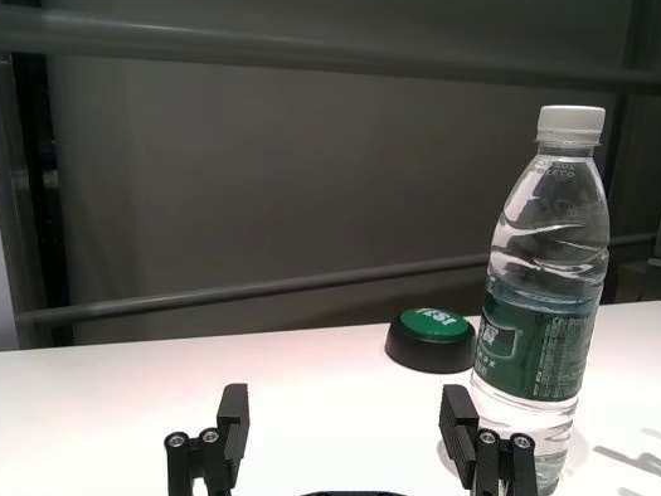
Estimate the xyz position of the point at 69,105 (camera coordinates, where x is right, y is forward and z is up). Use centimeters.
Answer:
(-40.8, 76.6, 22.3)

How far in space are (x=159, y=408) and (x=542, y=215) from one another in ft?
0.97

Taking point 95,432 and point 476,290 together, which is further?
point 476,290

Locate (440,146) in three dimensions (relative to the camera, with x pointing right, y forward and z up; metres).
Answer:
(0.234, 1.068, 0.216)

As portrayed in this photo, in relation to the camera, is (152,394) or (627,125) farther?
(627,125)

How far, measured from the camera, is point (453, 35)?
1.01m

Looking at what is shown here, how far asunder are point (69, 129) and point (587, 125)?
0.76 m

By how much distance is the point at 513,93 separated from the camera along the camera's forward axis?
1114 mm

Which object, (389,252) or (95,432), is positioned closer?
(95,432)

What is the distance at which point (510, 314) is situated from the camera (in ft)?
0.89

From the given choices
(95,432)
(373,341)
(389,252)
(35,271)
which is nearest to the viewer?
(95,432)

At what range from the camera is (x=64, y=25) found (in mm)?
540

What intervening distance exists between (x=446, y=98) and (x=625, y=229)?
0.68 metres

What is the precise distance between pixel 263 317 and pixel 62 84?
0.54 m

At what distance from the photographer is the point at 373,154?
100.4cm

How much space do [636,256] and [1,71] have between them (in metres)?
1.32

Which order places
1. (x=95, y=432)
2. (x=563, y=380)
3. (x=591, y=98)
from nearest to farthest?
(x=563, y=380) → (x=95, y=432) → (x=591, y=98)

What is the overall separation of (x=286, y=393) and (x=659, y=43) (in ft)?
4.47

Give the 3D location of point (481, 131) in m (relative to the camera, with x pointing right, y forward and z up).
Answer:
(0.332, 1.103, 0.256)

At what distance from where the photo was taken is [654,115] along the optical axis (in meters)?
1.27

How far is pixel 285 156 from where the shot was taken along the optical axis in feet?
3.04

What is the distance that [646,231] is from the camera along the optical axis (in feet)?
4.53

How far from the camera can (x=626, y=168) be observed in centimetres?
128.9
